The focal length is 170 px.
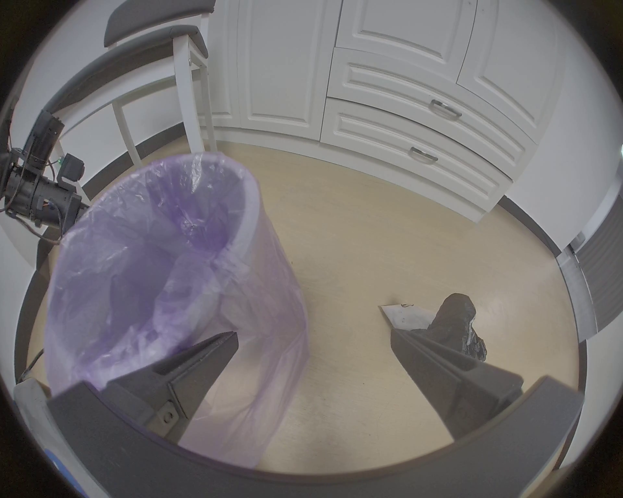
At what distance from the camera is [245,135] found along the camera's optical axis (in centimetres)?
70.2

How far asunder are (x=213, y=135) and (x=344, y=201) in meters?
0.562

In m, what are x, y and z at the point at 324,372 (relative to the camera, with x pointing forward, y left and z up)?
(0.245, -0.021, -0.206)

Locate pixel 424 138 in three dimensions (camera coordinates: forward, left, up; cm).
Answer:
(45.4, -39.2, 38.8)

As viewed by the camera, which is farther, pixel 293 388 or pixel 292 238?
pixel 292 238

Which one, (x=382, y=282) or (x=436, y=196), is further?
(x=436, y=196)

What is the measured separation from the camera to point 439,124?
1.277 ft

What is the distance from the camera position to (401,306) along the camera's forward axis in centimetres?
29.3

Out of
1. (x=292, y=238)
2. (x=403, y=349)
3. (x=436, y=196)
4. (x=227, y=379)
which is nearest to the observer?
(x=403, y=349)

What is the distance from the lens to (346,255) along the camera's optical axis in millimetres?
395

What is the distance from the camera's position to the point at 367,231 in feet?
1.485

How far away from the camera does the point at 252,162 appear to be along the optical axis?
62.6 centimetres

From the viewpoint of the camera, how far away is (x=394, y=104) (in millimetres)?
410

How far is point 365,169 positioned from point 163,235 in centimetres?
71.2

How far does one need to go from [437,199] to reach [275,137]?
76.9cm

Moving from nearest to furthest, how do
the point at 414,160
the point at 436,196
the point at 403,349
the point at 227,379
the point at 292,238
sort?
the point at 403,349 < the point at 227,379 < the point at 292,238 < the point at 414,160 < the point at 436,196

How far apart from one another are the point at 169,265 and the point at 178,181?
0.424 feet

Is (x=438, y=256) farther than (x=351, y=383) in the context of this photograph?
Yes

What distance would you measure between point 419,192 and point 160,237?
32.83 inches

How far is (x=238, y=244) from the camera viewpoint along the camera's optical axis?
0.301 feet

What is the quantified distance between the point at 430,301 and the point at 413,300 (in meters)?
0.054

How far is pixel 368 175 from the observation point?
2.171 ft

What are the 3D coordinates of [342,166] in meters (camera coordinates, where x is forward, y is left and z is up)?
(0.680, -0.134, 0.359)
